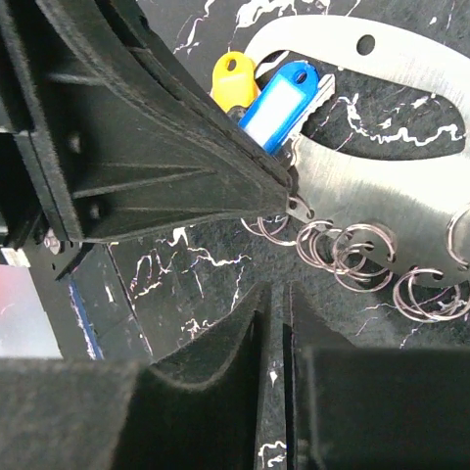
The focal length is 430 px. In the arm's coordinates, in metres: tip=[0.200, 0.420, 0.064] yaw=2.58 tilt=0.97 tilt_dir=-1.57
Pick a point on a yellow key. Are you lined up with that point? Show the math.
Yellow key: pixel (234, 92)
Going straight down, the gripper lands at: (337, 272)
Offset right in the image ≈ -0.051 m
Offset up in the image ≈ 0.081 m
Image right, in the arm's axes = (cos(yaw), sin(yaw)) = (cos(2.58), sin(2.58)) = (-0.846, 0.533)
Image up, in the arm's axes = (-sin(yaw), cos(yaw)) = (-0.533, -0.846)
Move = offset right × image right + offset up × image up = -0.051 × (-0.846, 0.533) + 0.081 × (-0.533, -0.846) = (0.000, -0.096) m
Target = tip + move = (0.200, 0.420) + (0.000, -0.096) = (0.200, 0.324) m
Length of the move = √(0.000² + (-0.096)²) = 0.096 m
Lined up (within 0.02 m)? 0.096 ≥ 0.02, so no
